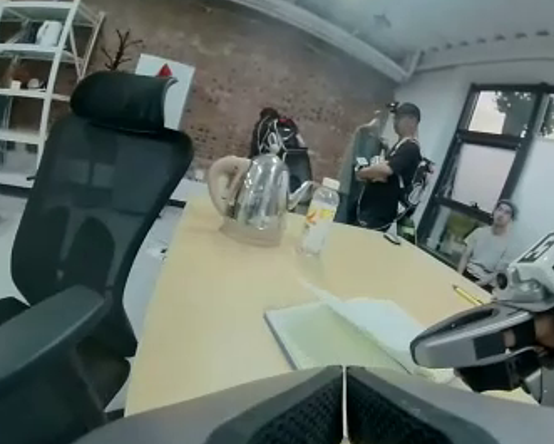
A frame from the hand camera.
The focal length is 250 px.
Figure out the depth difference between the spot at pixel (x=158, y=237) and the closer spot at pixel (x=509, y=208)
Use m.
Around 0.68 m.
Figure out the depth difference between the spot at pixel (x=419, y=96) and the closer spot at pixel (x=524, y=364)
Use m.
Around 2.79 m.
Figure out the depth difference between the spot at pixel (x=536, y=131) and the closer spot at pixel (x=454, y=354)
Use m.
Around 1.44 m.
